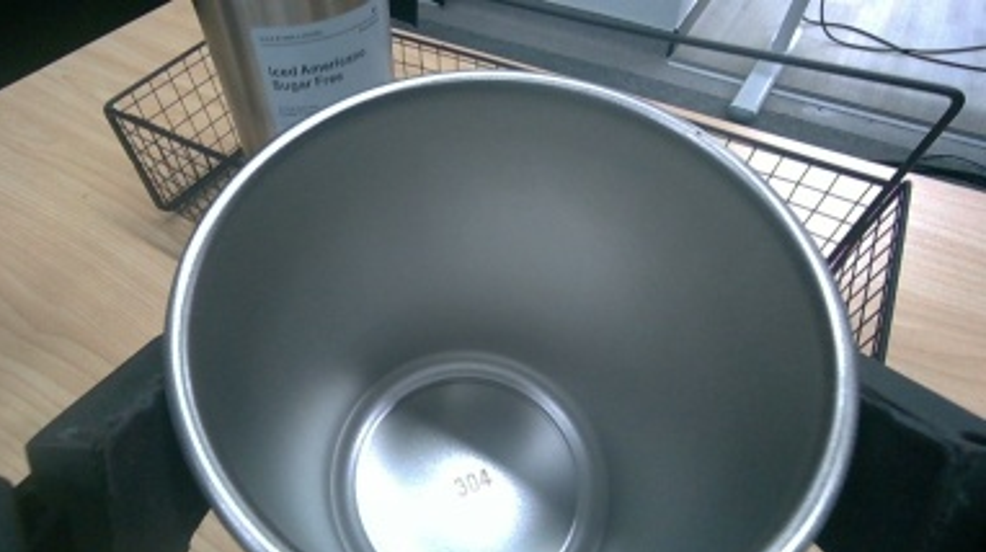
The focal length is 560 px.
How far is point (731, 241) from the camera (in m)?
0.080
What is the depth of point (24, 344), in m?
0.302
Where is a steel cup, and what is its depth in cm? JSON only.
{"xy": [499, 349], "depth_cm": 11.6}
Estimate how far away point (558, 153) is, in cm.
8.8
